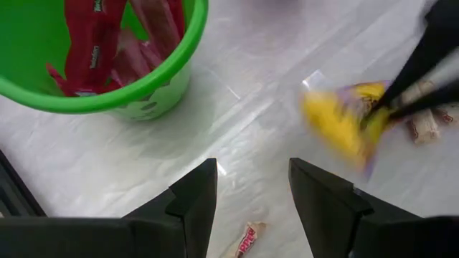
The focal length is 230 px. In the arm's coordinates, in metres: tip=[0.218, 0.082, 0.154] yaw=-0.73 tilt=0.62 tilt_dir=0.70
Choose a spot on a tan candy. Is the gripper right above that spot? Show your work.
Tan candy: pixel (247, 240)
Where the gripper would land: (226, 185)
Gap right in the image: about 0.020 m
Gap up in the image: about -0.056 m
Image right, in the arm's axes = (cos(yaw), sin(yaw)) = (cos(-0.73), sin(-0.73)) = (0.745, -0.667)
Image up, in the arm's axes = (-sin(yaw), cos(yaw)) = (0.667, 0.745)
Move = gap right * image right + gap up * image up = 0.020 * (0.745, -0.667) + (-0.056) * (0.667, 0.745) = (-0.022, -0.055) m
Target = tip + move = (0.218, 0.082) + (-0.022, -0.055) = (0.196, 0.027) m
Length of the move = sqrt((-0.022)^2 + (-0.055)^2) = 0.059 m
Lined up (within 0.02 m)? 0.059 >= 0.02, so no
